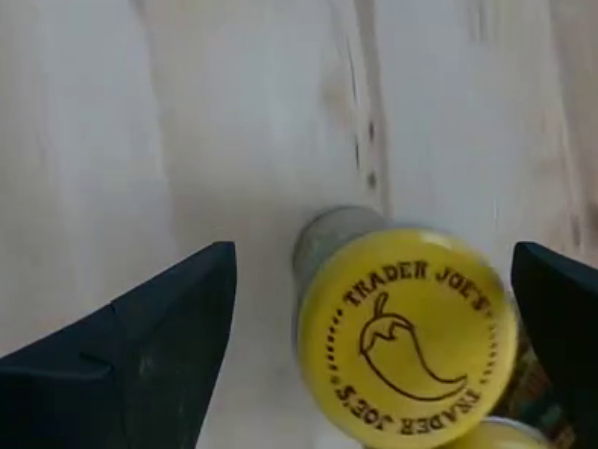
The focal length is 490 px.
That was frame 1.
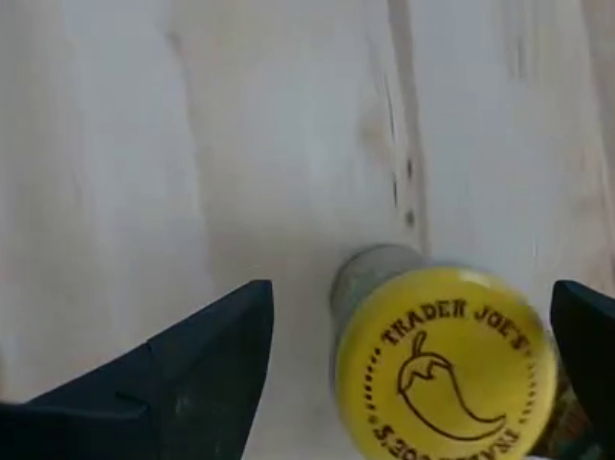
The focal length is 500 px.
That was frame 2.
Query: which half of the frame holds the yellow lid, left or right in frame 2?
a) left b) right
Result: b
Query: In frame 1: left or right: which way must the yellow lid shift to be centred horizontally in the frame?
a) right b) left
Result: b
